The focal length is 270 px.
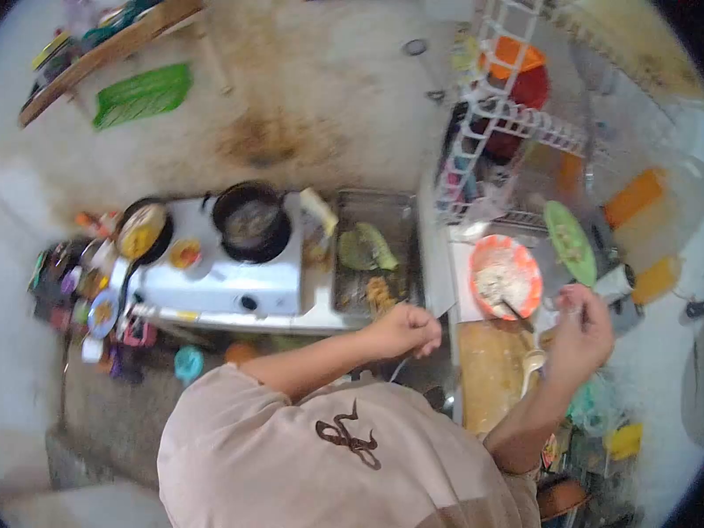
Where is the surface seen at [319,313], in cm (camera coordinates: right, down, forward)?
(-9.2, 13.9, 74.7)

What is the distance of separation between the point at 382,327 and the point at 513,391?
363 millimetres

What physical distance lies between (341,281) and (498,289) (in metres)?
0.435

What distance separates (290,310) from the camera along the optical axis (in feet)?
2.414

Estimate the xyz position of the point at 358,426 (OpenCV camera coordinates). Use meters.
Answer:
(0.008, 0.141, 0.204)

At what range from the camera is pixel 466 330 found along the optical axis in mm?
491

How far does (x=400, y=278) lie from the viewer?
78.1 centimetres

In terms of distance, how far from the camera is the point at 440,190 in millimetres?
562

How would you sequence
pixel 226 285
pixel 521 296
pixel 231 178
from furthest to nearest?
pixel 231 178 > pixel 226 285 > pixel 521 296

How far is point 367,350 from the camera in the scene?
321mm

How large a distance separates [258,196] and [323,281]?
0.308 m

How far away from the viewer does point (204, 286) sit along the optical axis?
0.696 meters

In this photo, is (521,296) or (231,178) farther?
(231,178)

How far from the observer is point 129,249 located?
2.235 feet

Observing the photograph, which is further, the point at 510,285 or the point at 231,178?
the point at 231,178

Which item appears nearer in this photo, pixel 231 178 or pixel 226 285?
pixel 226 285

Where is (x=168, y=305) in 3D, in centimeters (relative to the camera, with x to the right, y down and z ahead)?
(-57.4, 12.8, 70.0)

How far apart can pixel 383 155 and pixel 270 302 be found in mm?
521

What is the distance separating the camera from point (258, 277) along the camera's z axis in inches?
27.76

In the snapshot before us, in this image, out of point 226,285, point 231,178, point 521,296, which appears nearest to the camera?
point 521,296

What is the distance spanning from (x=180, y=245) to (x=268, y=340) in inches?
24.35

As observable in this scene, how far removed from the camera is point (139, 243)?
2.279 feet

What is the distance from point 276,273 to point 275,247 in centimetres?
7.1
